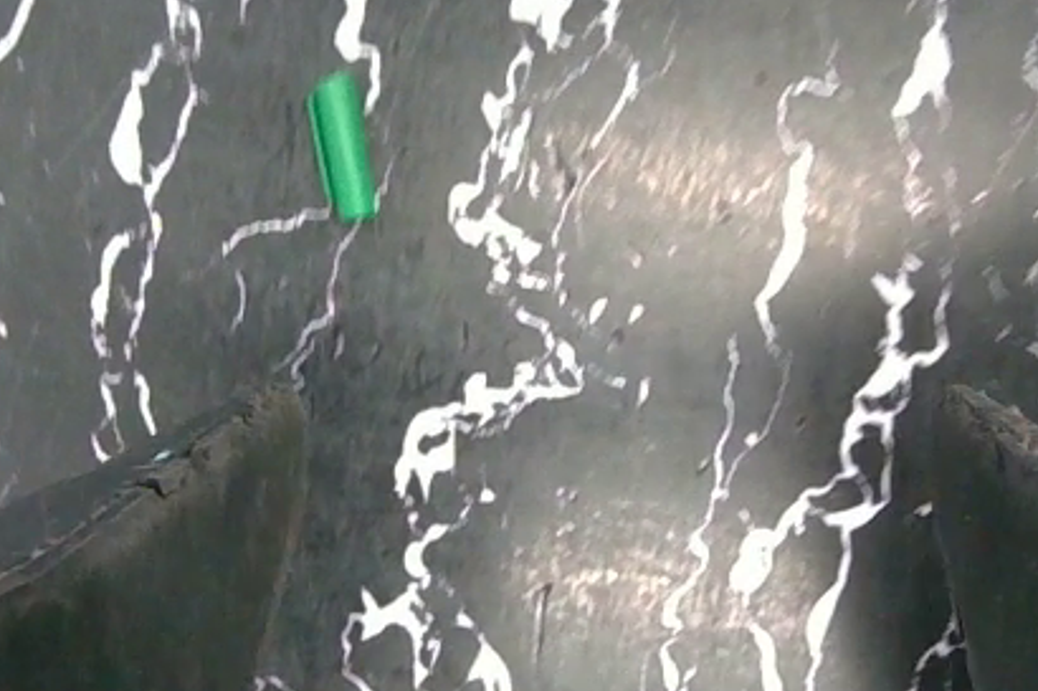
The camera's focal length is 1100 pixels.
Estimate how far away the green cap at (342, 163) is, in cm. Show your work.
Physical span: about 4.4 cm
Endpoints: (333, 72), (348, 223)
Span in the image = sqrt((348 - 333)^2 + (223 - 72)^2) = 152 px
Depth = focal length * physical span / span in the image = 1100 * 4.4 / 152 = 31.8 cm
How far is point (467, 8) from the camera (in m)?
0.327
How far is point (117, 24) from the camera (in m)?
0.315
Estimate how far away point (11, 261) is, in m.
0.312
